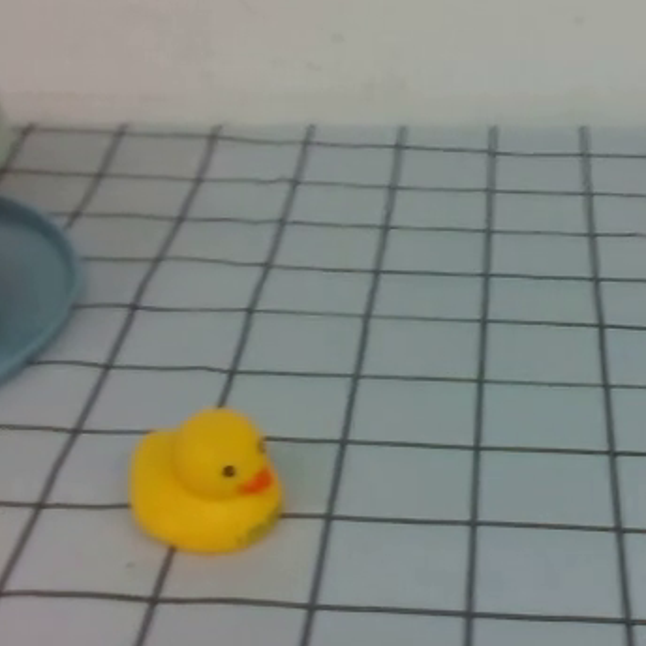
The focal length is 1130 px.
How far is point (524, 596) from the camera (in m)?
0.33
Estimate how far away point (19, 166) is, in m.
0.51
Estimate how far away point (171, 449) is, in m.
0.34
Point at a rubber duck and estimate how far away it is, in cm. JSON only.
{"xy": [203, 477], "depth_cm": 32.4}
